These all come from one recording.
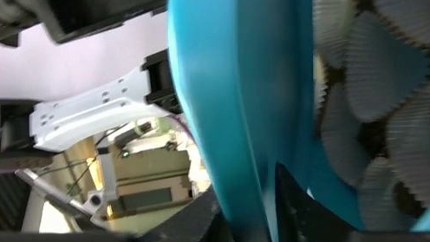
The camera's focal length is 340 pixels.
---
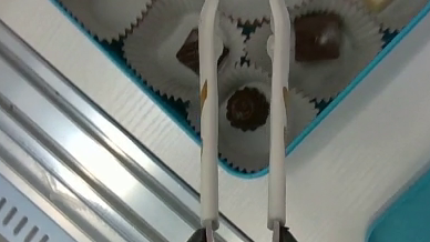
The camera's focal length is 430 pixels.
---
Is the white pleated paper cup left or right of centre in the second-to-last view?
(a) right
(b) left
a
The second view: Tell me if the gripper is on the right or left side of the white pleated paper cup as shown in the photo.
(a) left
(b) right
b
